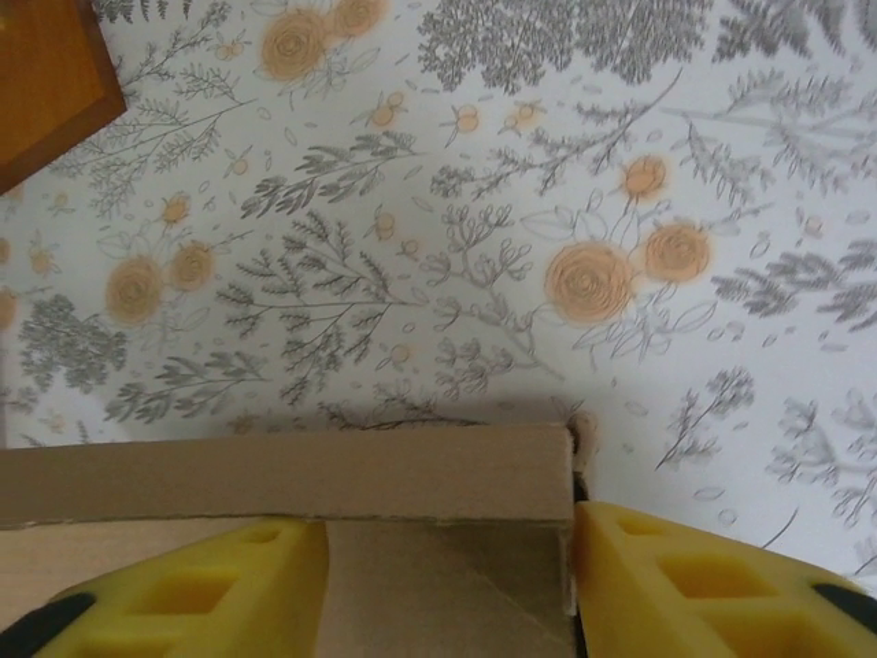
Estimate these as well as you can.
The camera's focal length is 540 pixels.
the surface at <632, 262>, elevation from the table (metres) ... 0.000
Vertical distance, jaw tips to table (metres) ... 0.160
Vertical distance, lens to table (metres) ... 0.255
